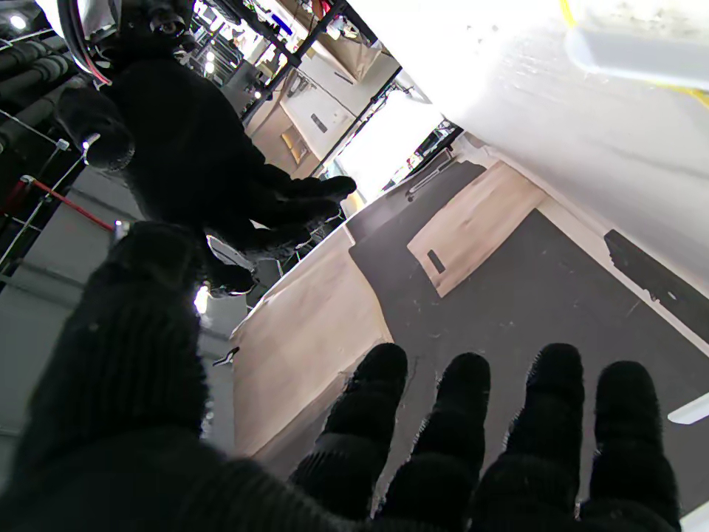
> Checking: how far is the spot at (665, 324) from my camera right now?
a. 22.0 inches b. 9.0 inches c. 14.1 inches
a. 22.0 inches
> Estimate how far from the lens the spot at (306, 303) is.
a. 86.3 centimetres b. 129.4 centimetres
b. 129.4 centimetres
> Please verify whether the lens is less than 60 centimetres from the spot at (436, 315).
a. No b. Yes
a. No
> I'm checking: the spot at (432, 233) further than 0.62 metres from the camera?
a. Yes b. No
a. Yes
